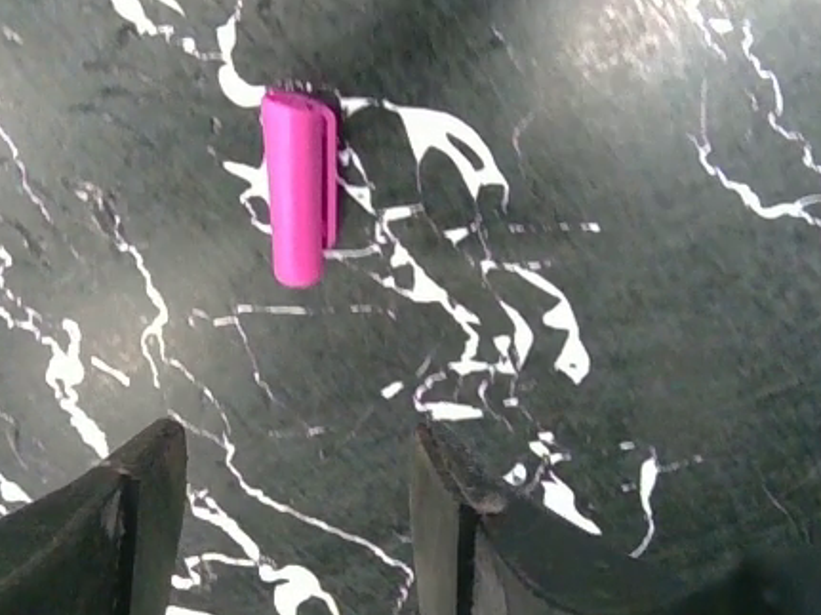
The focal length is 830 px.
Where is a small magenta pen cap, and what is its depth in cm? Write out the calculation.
Location: (298, 120)
Opposite edges: (298, 93), (303, 285)
Apparent size = √((303 − 298)² + (285 − 93)²) = 192 px
Actual size ≈ 4.1 cm
Depth = focal length × actual size ÷ apparent size = 830 × 4.1 ÷ 192 = 17.7 cm
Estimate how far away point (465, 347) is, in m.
0.199
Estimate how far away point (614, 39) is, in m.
0.155
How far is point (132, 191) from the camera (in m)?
0.187
